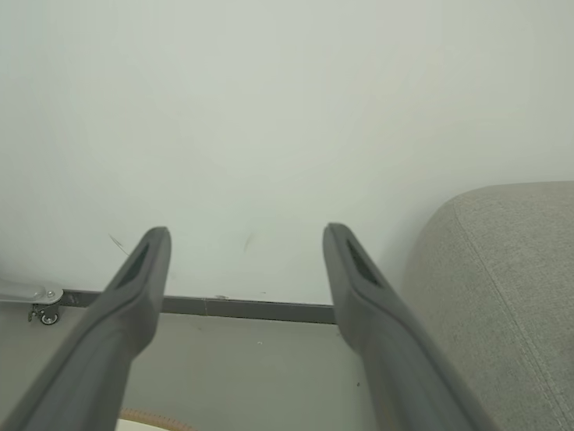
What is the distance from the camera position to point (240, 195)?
2.052 ft

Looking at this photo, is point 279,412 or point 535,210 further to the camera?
point 279,412

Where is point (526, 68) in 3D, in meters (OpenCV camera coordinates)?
(0.279, -0.173, 0.497)

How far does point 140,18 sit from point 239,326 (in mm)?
557

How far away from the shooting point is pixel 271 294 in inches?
28.76

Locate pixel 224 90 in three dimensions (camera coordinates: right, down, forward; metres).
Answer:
(-0.089, -0.176, 0.540)

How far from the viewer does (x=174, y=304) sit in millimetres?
766

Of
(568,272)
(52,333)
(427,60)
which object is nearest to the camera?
(568,272)

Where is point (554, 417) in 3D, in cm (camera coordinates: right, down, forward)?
(17.1, 13.0, 26.8)

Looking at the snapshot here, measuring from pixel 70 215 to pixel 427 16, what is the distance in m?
0.647

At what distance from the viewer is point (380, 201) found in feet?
1.998

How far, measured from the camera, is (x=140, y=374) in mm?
653

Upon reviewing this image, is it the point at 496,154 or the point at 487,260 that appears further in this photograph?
the point at 496,154

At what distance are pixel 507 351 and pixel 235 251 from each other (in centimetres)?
45.0

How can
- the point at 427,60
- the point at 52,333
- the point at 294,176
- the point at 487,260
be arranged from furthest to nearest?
the point at 52,333
the point at 294,176
the point at 427,60
the point at 487,260

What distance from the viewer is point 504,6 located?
466 mm

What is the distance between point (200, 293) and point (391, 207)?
39.0 centimetres

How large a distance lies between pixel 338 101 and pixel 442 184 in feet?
0.626

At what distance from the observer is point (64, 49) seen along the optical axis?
1.719ft

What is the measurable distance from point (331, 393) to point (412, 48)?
513mm

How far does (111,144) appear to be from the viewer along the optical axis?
596 mm

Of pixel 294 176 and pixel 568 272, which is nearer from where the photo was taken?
pixel 568 272

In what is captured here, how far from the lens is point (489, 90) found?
51.4cm
